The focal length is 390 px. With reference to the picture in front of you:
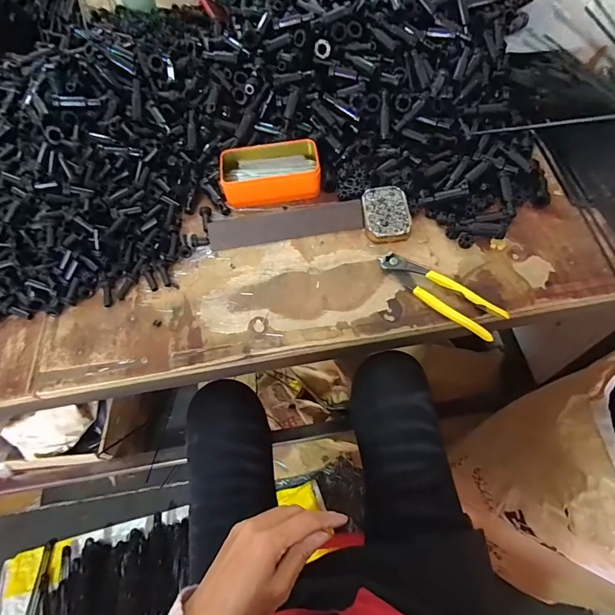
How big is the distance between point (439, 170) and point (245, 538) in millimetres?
516

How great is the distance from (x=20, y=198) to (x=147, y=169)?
169 millimetres

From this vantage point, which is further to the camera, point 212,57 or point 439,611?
point 212,57

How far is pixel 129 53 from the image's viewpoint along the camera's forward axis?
65.2cm

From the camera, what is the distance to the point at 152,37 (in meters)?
0.698

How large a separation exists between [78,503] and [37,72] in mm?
1037

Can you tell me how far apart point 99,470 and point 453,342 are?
1.044m

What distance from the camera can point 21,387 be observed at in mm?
478

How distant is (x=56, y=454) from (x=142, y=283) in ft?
2.163

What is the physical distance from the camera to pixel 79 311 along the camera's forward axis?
52.8 centimetres

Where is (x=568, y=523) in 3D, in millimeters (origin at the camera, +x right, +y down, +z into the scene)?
(369, 305, 544)

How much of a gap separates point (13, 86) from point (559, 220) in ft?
2.741

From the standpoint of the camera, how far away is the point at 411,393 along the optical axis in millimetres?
486

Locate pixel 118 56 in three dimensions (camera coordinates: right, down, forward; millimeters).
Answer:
(-303, -404, 645)

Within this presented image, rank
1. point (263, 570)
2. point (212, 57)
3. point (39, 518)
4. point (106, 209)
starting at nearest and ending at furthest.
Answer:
1. point (263, 570)
2. point (106, 209)
3. point (212, 57)
4. point (39, 518)

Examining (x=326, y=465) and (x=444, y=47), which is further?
(x=326, y=465)

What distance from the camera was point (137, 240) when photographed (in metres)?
0.549

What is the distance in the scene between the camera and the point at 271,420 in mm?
1168

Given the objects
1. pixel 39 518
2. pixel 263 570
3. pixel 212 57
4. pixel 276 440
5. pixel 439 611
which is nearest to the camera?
pixel 263 570

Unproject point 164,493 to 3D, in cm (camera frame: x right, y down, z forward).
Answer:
(-38.5, 50.2, 105.2)

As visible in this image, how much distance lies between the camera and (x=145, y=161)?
59.6 centimetres

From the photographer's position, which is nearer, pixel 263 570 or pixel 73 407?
pixel 263 570

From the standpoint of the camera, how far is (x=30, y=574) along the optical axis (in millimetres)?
998
